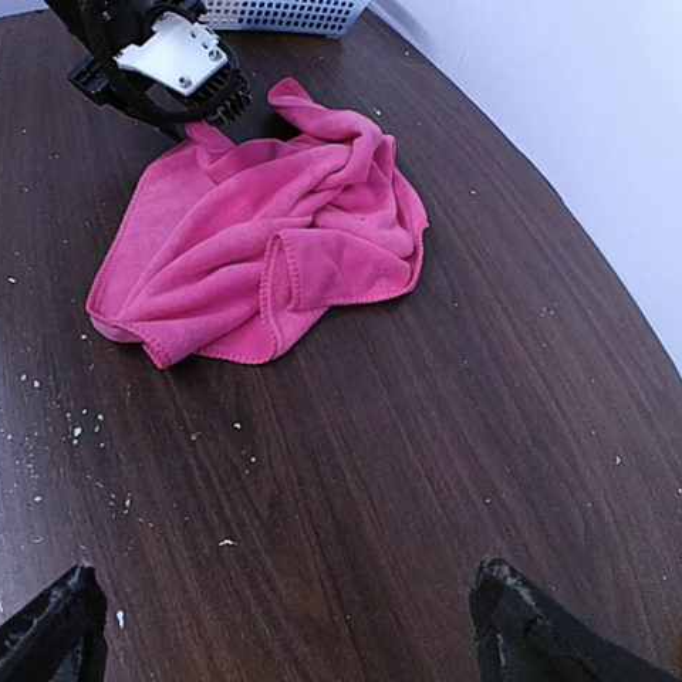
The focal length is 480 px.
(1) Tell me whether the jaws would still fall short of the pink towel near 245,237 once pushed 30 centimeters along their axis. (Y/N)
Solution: N
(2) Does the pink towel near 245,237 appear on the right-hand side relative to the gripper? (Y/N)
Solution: N
